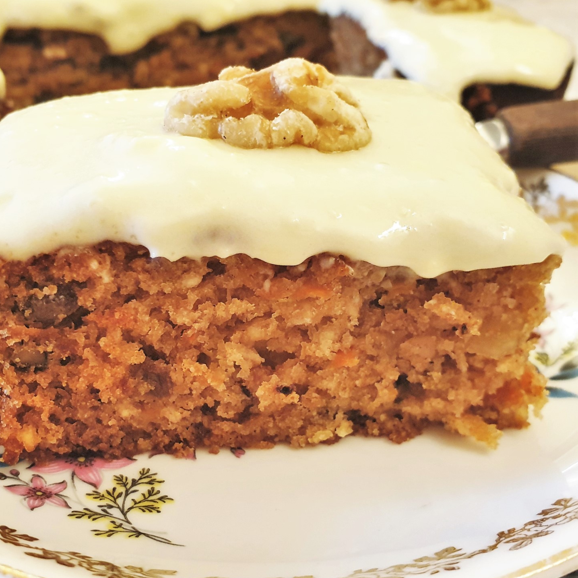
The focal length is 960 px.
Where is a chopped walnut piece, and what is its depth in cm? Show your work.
Position in the image: (271, 108)
Edges: (168, 105), (362, 114)
Apparent size = √((362 - 168)² + (114 - 105)²) = 194 px
Physical size ≈ 2.8 cm
Distance = focal length × physical size / apparent size = 960 × 2.8 / 194 = 13.9 cm
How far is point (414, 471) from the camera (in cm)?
14.1
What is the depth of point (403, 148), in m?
0.142
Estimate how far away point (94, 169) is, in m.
0.131
